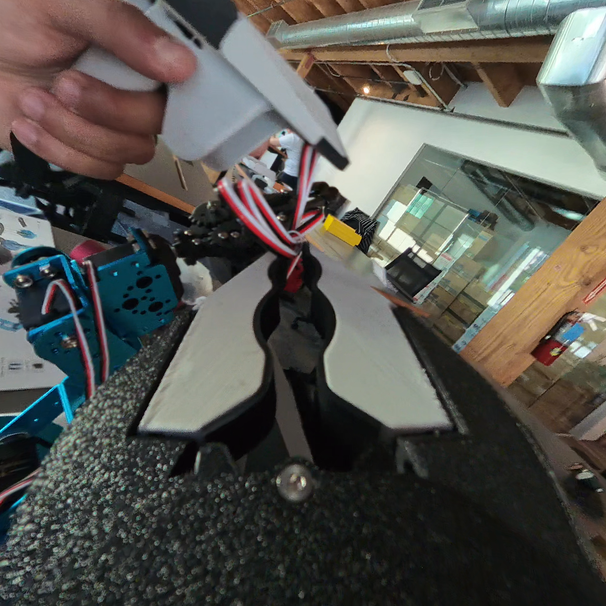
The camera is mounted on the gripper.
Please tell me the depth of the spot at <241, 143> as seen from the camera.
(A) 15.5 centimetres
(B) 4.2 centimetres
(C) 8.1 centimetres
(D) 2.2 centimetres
A

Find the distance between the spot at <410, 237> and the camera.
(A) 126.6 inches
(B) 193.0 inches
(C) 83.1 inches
B

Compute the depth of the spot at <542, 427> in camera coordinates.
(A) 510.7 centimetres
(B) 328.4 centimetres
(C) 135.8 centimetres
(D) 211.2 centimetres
C

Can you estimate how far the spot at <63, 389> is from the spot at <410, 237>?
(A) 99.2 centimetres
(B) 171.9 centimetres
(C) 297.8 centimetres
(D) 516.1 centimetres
D

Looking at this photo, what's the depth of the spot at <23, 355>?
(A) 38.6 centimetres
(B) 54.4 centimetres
A

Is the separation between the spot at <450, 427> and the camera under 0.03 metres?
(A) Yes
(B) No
B

